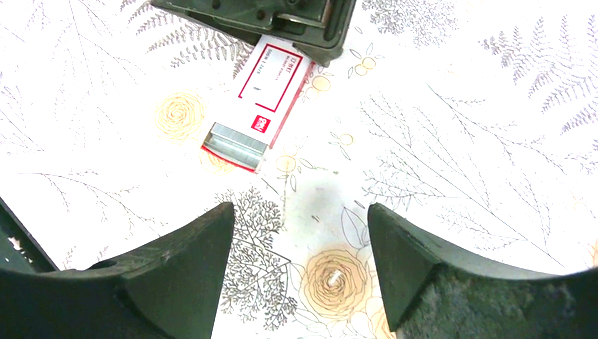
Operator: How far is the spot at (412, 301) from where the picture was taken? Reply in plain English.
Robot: From the lens, the spot at (412, 301) is about 9.1 centimetres away.
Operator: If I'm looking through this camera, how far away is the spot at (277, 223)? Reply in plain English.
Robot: The spot at (277, 223) appears at a camera distance of 18.5 centimetres.
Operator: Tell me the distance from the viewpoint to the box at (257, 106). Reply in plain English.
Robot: The distance between the lens and the box at (257, 106) is 19.3 centimetres.
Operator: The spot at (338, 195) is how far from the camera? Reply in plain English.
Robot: The depth of the spot at (338, 195) is 18.9 centimetres.
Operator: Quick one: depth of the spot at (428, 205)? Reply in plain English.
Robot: Seen from the camera, the spot at (428, 205) lies at a depth of 18.6 centimetres.
